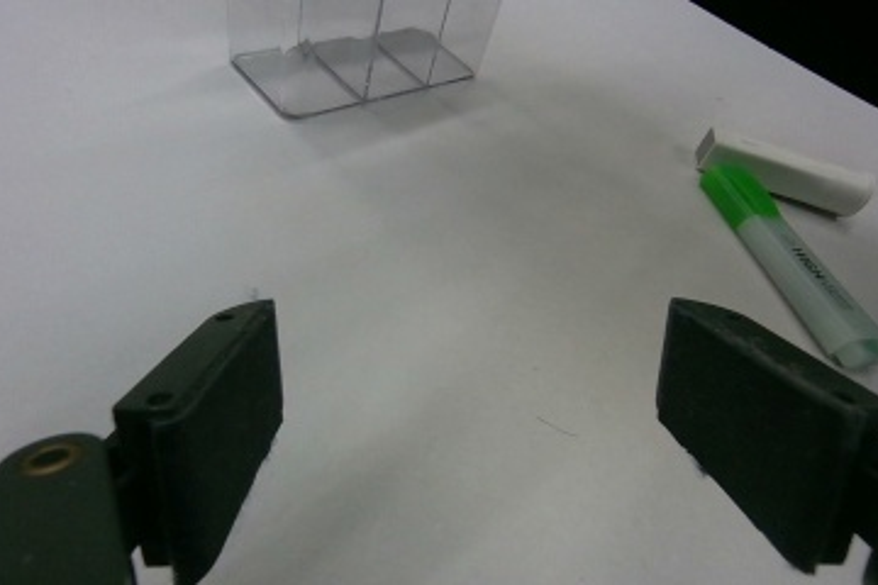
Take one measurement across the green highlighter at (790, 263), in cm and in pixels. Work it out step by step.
Real size ≈ 2.3 cm
Edges: (770, 280), (808, 249)
Apparent size = √((808 - 770)² + (280 - 249)²) = 49 px
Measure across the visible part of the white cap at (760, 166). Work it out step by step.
Real size ≈ 9.2 cm
Edges: (699, 148), (867, 199)
Apparent size = √((867 - 699)² + (199 - 148)²) = 176 px
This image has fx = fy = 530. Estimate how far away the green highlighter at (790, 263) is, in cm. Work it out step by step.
Distance from the camera = focal length · real size / apparent size = 530 · 2.3 / 49 = 24.9 cm
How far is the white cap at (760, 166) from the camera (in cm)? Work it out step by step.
Distance from the camera = focal length · real size / apparent size = 530 · 9.2 / 176 = 27.7 cm
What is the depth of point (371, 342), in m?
0.176
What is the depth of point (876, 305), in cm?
26.0
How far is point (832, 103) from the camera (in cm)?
42.2
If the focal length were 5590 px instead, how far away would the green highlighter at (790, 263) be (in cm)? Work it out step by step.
Distance from the camera = focal length · real size / apparent size = 5590 · 2.3 / 49 = 262.4 cm
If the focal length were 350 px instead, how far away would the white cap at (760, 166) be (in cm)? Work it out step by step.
Distance from the camera = focal length · real size / apparent size = 350 · 9.2 / 176 = 18.3 cm
